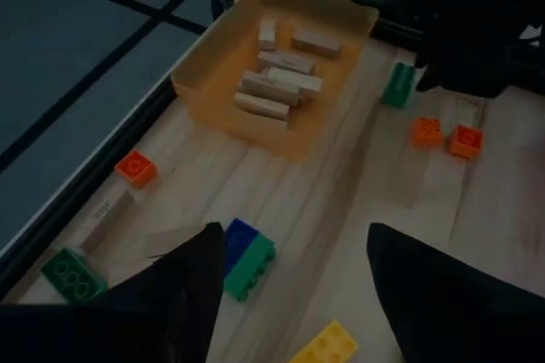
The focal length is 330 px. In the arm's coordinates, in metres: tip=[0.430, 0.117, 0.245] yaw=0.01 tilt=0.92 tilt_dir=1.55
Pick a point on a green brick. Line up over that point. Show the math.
Green brick: pixel (249, 268)
Spot straight below the gripper: (274, 339)
Error right in the image ≈ -0.024 m
Error up in the image ≈ 0.057 m
Image right, in the arm's axes = (cos(yaw), sin(yaw)) = (cos(0.01), sin(0.01)) = (1.000, 0.010)
Image up, in the arm's axes = (-sin(yaw), cos(yaw)) = (-0.010, 1.000)
Move = error right × image right + error up × image up = -0.024 × (1.000, 0.010) + 0.057 × (-0.010, 1.000) = (-0.025, 0.057) m
New position = tip + move = (0.430, 0.117) + (-0.025, 0.057) = (0.405, 0.174) m
Distance to move = √((-0.025)² + 0.057²) = 0.062 m
Already lined up (within 0.02 m)? 0.062 ≥ 0.02, so no
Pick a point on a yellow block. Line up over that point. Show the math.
Yellow block: pixel (332, 347)
Spot straight below the gripper: (274, 339)
Error right in the image ≈ 0.051 m
Error up in the image ≈ -0.010 m
Image right, in the arm's axes = (cos(yaw), sin(yaw)) = (cos(0.01), sin(0.01)) = (1.000, 0.010)
Image up, in the arm's axes = (-sin(yaw), cos(yaw)) = (-0.010, 1.000)
Move = error right × image right + error up × image up = 0.051 × (1.000, 0.010) + (-0.010) × (-0.010, 1.000) = (0.051, -0.009) m
New position = tip + move = (0.430, 0.117) + (0.051, -0.009) = (0.481, 0.108) m
Distance to move = √(0.051² + (-0.009)²) = 0.052 m
Already lined up (within 0.02 m)? 0.052 ≥ 0.02, so no
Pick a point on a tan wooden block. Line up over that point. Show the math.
Tan wooden block: pixel (312, 41)
Spot straight below the gripper: (274, 339)
Error right in the image ≈ 0.059 m
Error up in the image ≈ 0.399 m
Image right, in the arm's axes = (cos(yaw), sin(yaw)) = (cos(0.01), sin(0.01)) = (1.000, 0.010)
Image up, in the arm's axes = (-sin(yaw), cos(yaw)) = (-0.010, 1.000)
Move = error right × image right + error up × image up = 0.059 × (1.000, 0.010) + 0.399 × (-0.010, 1.000) = (0.055, 0.400) m
New position = tip + move = (0.430, 0.117) + (0.055, 0.400) = (0.485, 0.517) m
Distance to move = √(0.055² + 0.400²) = 0.404 m
Already lined up (within 0.02 m)? 0.404 ≥ 0.02, so no
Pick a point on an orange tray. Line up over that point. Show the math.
Orange tray: pixel (206, 75)
Spot straight below the gripper: (274, 339)
Error right in the image ≈ -0.093 m
Error up in the image ≈ 0.328 m
Image right, in the arm's axes = (cos(yaw), sin(yaw)) = (cos(0.01), sin(0.01)) = (1.000, 0.010)
Image up, in the arm's axes = (-sin(yaw), cos(yaw)) = (-0.010, 1.000)
Move = error right × image right + error up × image up = -0.093 × (1.000, 0.010) + 0.328 × (-0.010, 1.000) = (-0.096, 0.327) m
New position = tip + move = (0.430, 0.117) + (-0.096, 0.327) = (0.334, 0.444) m
Distance to move = √((-0.096)² + 0.327²) = 0.341 m
Already lined up (within 0.02 m)? 0.341 ≥ 0.02, so no
